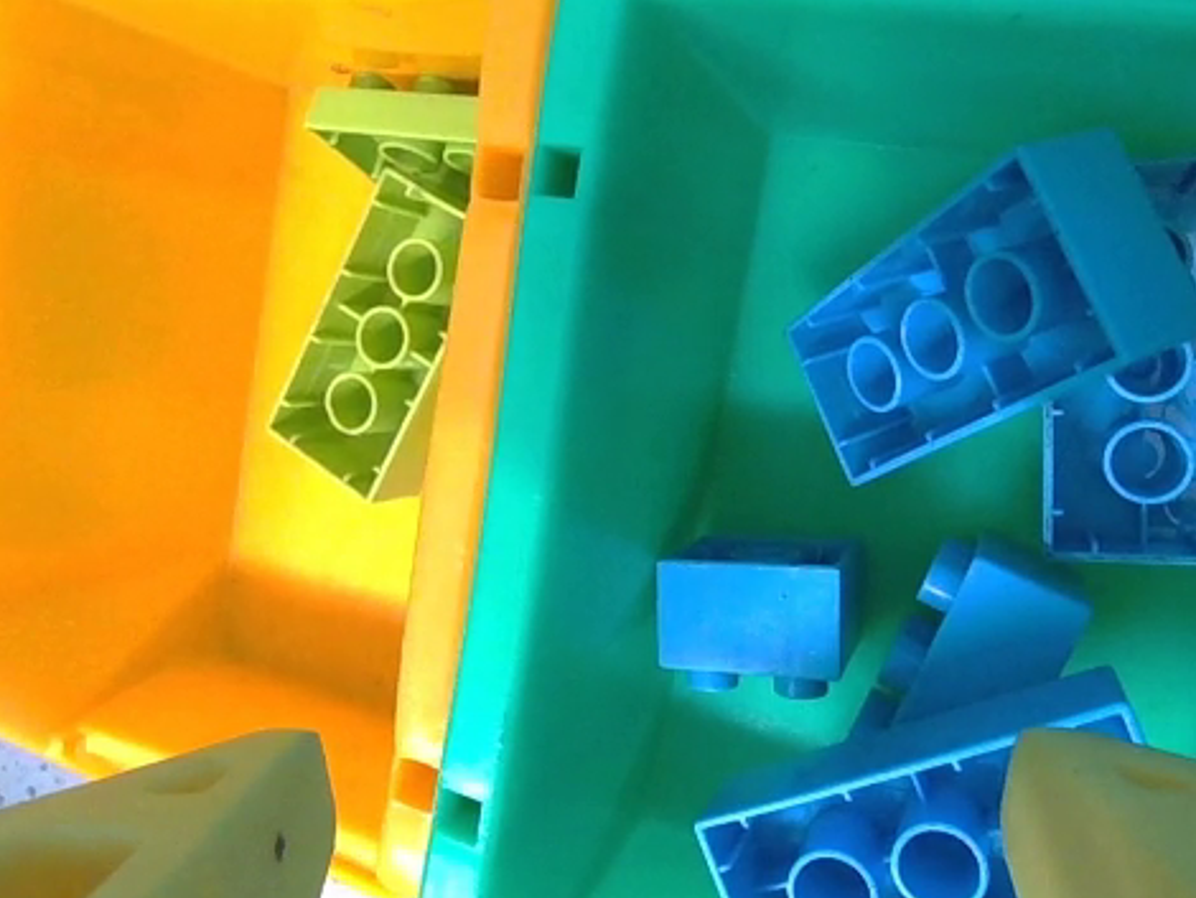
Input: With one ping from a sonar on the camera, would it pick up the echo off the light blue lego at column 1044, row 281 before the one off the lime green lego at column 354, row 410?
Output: yes
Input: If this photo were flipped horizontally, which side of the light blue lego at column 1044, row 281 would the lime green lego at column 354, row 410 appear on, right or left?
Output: right
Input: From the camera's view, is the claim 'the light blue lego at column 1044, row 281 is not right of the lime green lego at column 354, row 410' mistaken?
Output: yes
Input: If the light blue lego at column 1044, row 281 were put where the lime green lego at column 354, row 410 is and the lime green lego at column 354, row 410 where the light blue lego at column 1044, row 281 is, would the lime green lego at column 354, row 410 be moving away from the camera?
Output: no
